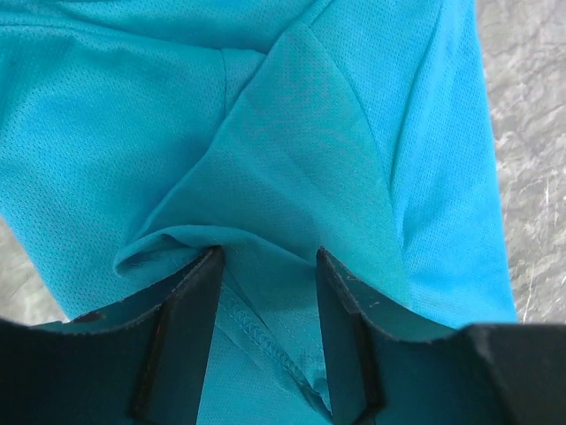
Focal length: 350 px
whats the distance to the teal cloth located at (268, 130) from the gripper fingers 5.3cm
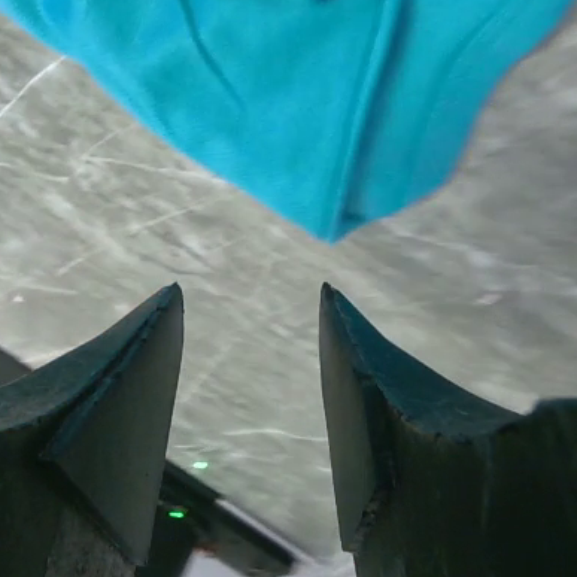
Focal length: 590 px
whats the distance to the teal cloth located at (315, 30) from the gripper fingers 7.5cm
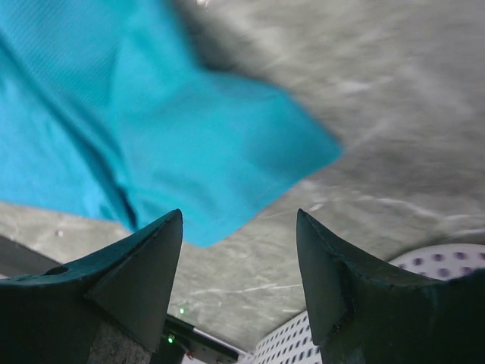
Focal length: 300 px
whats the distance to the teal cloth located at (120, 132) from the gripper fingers 9.4cm
